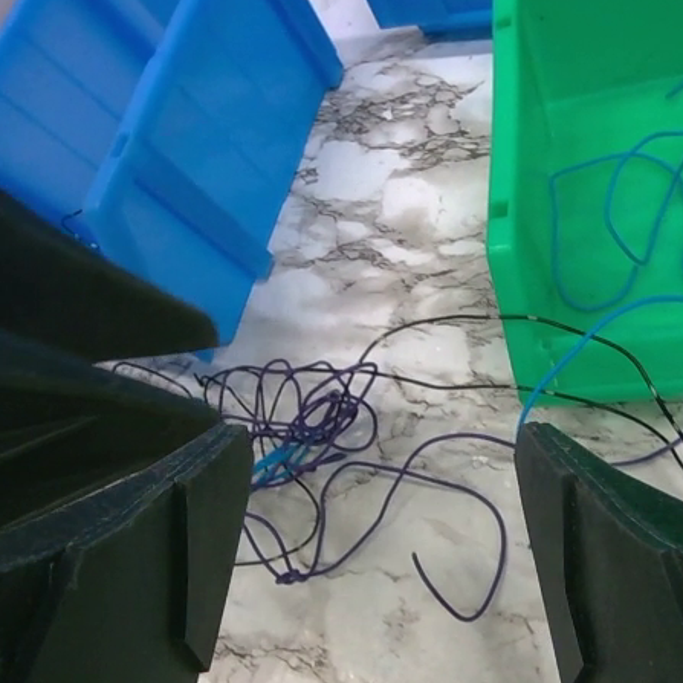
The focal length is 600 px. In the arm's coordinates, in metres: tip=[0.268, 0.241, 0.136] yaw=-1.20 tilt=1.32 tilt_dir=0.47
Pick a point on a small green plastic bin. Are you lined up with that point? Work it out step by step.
Small green plastic bin: pixel (589, 61)
Going straight down, the gripper lands at: (499, 516)
Offset right in the picture ≈ 0.067 m
Offset up in the picture ≈ 0.203 m
Picture right, in the arm's axes = (cos(yaw), sin(yaw)) = (cos(-1.20), sin(-1.20)) = (0.362, -0.932)
Picture up, in the arm's axes = (-sin(yaw), cos(yaw)) = (0.932, 0.362)
Move = offset right · picture right + offset up · picture up = 0.067 · (0.362, -0.932) + 0.203 · (0.932, 0.362) = (0.213, 0.011) m
New position = tip + move = (0.268, 0.241) + (0.213, 0.011) = (0.481, 0.252) m
Distance to move = √(0.213² + 0.011²) = 0.213 m
Lined up (within 0.02 m)? 0.213 ≥ 0.02, so no
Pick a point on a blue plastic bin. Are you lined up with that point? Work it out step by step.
Blue plastic bin: pixel (153, 112)
Going straight down, the gripper lands at: (499, 516)
Offset right in the picture ≈ -0.113 m
Offset up in the picture ≈ 0.161 m
Picture right, in the arm's axes = (cos(yaw), sin(yaw)) = (cos(-1.20), sin(-1.20)) = (0.362, -0.932)
Picture up, in the arm's axes = (-sin(yaw), cos(yaw)) = (0.932, 0.362)
Move = offset right · picture right + offset up · picture up = -0.113 · (0.362, -0.932) + 0.161 · (0.932, 0.362) = (0.109, 0.164) m
New position = tip + move = (0.268, 0.241) + (0.109, 0.164) = (0.377, 0.405) m
Distance to move = √(0.109² + 0.164²) = 0.197 m
Lined up (within 0.02 m)? 0.197 ≥ 0.02, so no
